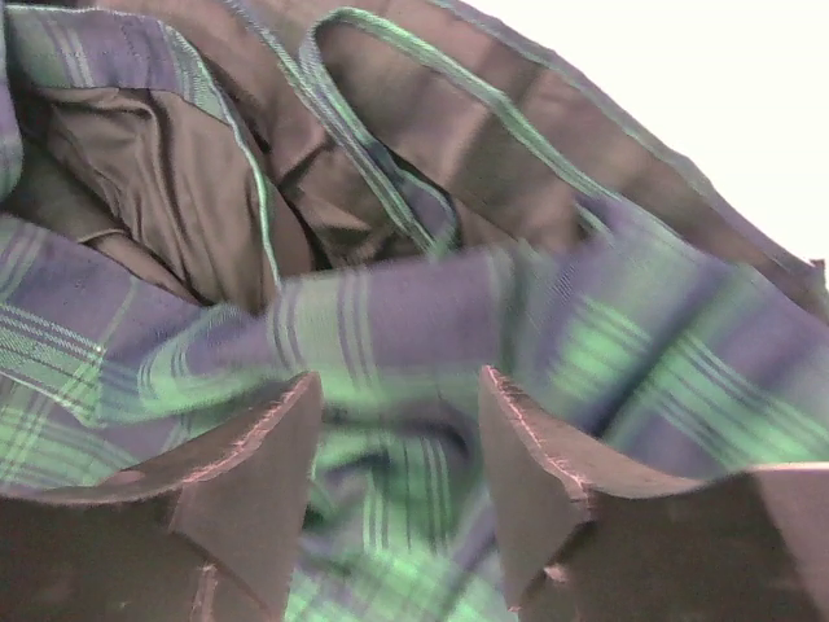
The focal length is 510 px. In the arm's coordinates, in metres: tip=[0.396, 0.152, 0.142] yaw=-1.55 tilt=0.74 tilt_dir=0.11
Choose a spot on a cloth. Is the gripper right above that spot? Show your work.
Cloth: pixel (687, 337)
Where the gripper would land: (425, 325)
Gap right in the picture ~ 0.124 m
Gap up in the picture ~ -0.006 m
Picture right, in the arm's axes = (cos(yaw), sin(yaw)) = (cos(-1.55), sin(-1.55)) = (0.021, -1.000)
Picture up, in the arm's axes = (-sin(yaw), cos(yaw)) = (1.000, 0.021)
Move = gap right * picture right + gap up * picture up = 0.124 * (0.021, -1.000) + (-0.006) * (1.000, 0.021) = (-0.003, -0.124) m
New position = tip + move = (0.396, 0.152) + (-0.003, -0.124) = (0.393, 0.028) m
Length of the move = sqrt((-0.003)**2 + (-0.124)**2) = 0.124 m
Lined up (within 0.02 m)? 0.124 >= 0.02, so no
